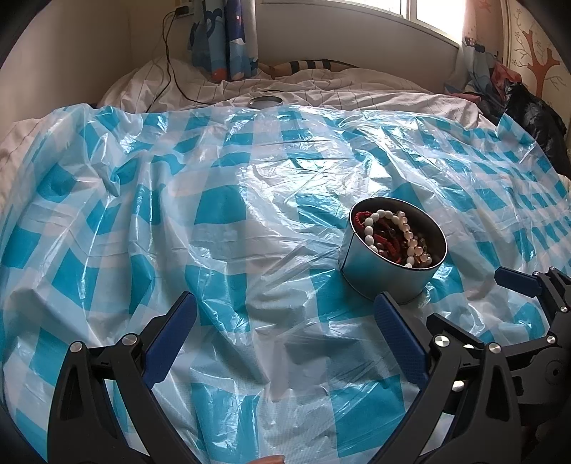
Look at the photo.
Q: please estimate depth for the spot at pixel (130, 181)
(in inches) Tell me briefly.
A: Roughly 11.4 inches from the viewpoint.
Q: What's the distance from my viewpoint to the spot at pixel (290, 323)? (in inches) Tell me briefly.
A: 6.2 inches or so.
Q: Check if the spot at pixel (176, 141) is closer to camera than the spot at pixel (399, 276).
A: No.
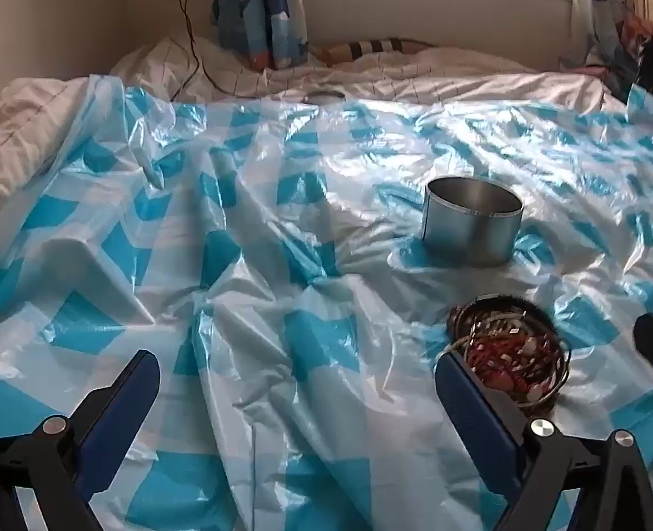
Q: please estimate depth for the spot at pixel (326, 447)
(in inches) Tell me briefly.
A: Roughly 5.8 inches from the viewpoint.
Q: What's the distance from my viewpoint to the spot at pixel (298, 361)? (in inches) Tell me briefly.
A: 8.0 inches or so.
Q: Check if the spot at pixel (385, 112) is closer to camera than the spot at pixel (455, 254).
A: No.
